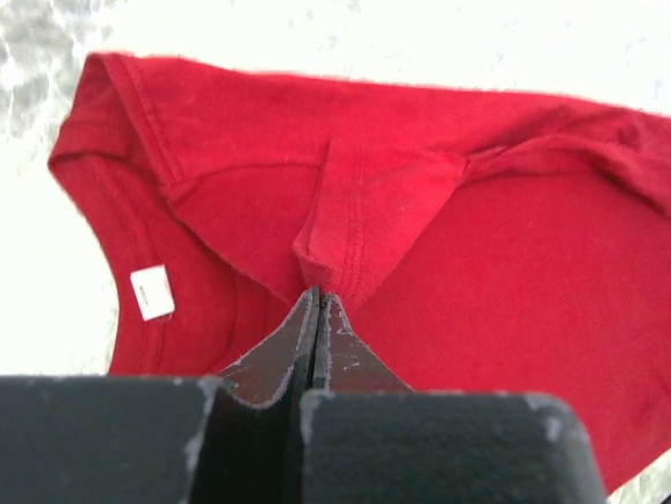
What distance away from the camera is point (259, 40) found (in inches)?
12.55

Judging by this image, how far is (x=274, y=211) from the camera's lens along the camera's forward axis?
0.29 m

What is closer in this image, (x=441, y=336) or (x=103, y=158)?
(x=103, y=158)

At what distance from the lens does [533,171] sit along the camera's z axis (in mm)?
409

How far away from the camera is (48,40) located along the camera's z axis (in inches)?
10.24

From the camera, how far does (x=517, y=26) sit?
44.5cm

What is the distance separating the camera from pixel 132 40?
28.1cm

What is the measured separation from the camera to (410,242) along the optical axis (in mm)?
309

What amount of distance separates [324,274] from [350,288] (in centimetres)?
1.8

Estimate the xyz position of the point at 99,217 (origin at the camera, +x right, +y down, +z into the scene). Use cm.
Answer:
(-13.1, -1.9, 25.2)

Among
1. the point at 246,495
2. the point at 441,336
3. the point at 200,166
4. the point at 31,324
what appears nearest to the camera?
the point at 246,495

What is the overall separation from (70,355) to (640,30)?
683mm

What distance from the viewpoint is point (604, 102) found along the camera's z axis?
1.522 ft

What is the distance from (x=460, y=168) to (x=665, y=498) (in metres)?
0.38

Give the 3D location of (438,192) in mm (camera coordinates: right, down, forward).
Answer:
(75, -44, 332)

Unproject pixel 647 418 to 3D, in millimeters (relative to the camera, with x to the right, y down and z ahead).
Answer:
(293, 157, 419)

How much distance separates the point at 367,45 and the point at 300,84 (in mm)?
84

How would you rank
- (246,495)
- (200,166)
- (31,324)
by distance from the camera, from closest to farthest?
(246,495) → (31,324) → (200,166)

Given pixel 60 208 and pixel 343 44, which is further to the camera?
pixel 343 44

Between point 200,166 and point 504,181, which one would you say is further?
point 504,181

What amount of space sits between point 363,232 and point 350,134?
8.0cm

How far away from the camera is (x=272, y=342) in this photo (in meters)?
0.10

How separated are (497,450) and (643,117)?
0.59 metres
